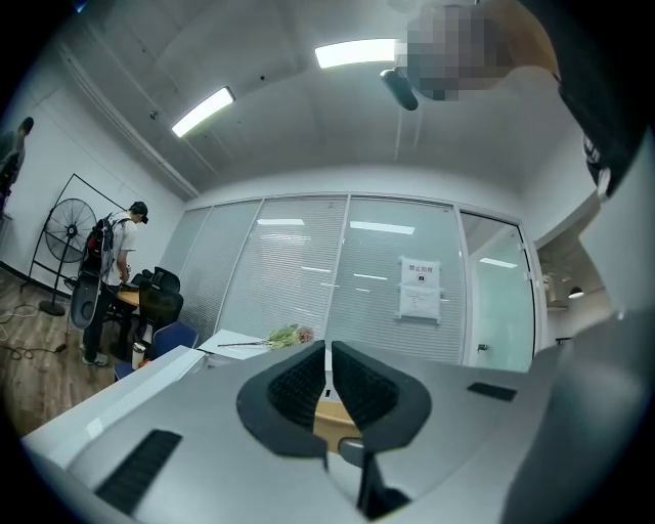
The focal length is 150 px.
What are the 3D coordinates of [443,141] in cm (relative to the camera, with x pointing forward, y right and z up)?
(162.9, 174.4, 181.6)

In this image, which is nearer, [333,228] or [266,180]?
[333,228]

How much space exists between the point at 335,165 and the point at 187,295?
2799 mm

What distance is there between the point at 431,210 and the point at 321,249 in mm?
1222

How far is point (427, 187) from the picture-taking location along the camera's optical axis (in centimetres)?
150.8

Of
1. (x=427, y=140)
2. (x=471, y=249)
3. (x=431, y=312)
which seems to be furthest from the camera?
(x=427, y=140)

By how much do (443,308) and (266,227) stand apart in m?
2.020

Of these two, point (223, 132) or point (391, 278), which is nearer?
point (391, 278)

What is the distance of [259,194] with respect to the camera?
2.093 meters

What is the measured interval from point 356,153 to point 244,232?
6.378 feet

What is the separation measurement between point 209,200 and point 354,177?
9.072ft

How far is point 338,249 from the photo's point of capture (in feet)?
4.819

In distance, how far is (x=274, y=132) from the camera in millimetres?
2234

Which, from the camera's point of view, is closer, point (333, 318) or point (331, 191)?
point (333, 318)

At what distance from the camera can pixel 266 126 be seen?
213.3 centimetres

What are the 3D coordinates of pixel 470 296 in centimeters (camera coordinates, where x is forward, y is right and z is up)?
(102.7, 122.2, -28.8)

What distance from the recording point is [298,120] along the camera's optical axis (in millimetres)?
1990

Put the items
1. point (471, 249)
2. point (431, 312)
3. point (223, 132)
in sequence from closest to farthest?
1. point (431, 312)
2. point (471, 249)
3. point (223, 132)

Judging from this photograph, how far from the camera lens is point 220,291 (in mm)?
1621

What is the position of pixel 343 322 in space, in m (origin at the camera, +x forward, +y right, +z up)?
(1.216, 0.133, -0.496)

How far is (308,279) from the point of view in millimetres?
1424

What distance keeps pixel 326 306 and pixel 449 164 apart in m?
2.399

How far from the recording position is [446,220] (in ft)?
4.325
